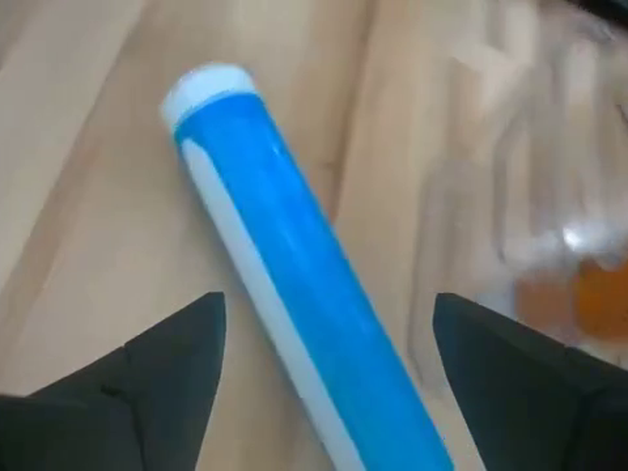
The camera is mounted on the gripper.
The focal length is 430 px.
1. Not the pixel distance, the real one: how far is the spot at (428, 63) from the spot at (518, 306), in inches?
The distance is about 7.2 in.
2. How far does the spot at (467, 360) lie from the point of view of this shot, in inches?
Roughly 3.6 in from the viewpoint.
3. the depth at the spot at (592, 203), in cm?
Depth: 32.1 cm.
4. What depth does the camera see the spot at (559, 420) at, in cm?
It's about 6.6 cm away.
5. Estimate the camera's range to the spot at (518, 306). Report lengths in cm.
Maybe 23.1 cm.
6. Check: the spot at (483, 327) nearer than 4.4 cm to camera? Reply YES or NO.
NO
